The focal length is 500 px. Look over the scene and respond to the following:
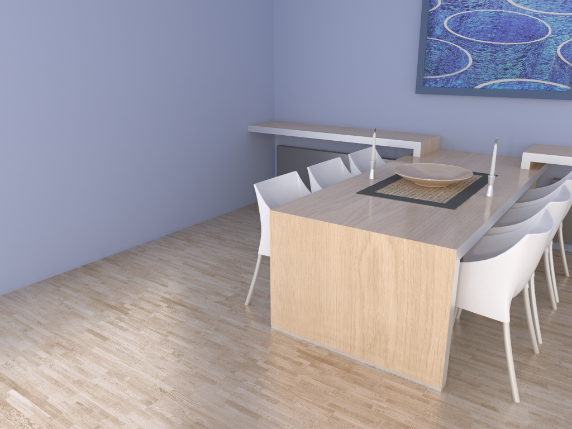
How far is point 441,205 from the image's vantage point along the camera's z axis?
2.73 metres

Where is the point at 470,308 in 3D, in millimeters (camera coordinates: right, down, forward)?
(858, 439, 2309)

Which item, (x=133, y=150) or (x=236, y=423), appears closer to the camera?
(x=236, y=423)

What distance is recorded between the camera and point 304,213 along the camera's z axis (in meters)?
2.61

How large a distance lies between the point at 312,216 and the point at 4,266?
214cm

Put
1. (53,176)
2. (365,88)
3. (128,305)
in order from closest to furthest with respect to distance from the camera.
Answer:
(128,305) < (53,176) < (365,88)

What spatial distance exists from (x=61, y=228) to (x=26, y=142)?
0.65 metres

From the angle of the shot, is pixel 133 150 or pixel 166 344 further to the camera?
pixel 133 150

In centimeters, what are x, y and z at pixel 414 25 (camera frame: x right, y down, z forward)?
(111, -163, 427)

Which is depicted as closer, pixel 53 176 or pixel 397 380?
pixel 397 380

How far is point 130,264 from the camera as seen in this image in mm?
3764

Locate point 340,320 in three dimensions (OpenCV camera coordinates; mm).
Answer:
(283, 552, 2571)

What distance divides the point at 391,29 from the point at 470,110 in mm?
1004

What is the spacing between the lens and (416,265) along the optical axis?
7.34 feet

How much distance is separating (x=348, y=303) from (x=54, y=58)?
8.21 ft

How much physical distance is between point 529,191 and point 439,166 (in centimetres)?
74

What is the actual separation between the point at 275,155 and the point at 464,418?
3791mm

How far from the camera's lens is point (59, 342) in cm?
274

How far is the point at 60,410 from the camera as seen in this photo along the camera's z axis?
2.21 metres

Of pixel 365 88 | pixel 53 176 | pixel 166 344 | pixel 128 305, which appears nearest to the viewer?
pixel 166 344

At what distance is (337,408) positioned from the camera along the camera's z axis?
7.28ft

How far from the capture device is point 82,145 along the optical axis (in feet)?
11.7

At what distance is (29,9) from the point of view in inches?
122
